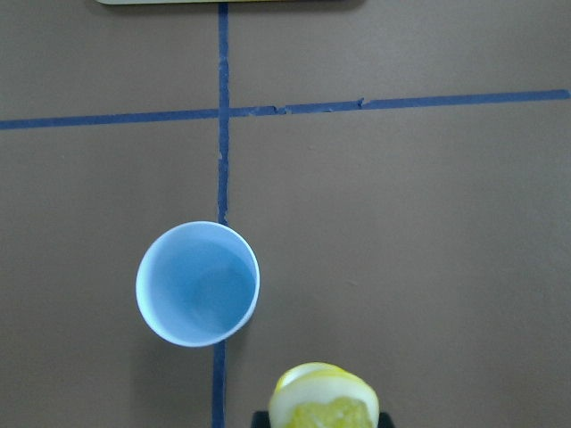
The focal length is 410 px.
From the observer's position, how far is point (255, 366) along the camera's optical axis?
1.040 ft

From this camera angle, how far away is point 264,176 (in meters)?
0.366

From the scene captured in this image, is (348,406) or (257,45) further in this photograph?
(257,45)

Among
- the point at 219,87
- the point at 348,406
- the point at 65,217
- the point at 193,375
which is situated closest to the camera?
the point at 348,406

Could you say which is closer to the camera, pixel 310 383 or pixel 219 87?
pixel 310 383

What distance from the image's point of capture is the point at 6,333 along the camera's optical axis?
1.087 feet

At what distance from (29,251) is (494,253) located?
39.0 centimetres

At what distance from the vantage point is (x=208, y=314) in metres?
0.325

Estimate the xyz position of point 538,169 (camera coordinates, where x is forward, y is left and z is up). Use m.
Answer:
(0.358, -0.219, 0.037)

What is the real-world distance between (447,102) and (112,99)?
31.6 centimetres

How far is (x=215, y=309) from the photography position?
0.326 metres

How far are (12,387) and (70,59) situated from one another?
30.5cm

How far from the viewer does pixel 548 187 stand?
1.159ft

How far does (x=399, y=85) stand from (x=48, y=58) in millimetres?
348

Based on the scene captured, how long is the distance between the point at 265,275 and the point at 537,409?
0.739ft

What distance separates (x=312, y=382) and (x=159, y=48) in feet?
1.238

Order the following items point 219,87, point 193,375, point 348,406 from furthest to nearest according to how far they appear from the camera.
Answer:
point 219,87 → point 193,375 → point 348,406

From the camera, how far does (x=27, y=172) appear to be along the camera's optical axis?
0.375 meters

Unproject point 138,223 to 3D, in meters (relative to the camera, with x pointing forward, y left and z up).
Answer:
(0.357, 0.128, -0.009)

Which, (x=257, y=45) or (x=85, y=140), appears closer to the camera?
(x=85, y=140)

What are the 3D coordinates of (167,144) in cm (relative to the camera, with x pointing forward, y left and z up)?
(37.9, 11.0, 6.2)

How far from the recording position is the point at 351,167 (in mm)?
366

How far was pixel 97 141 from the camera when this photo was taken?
1.255 feet
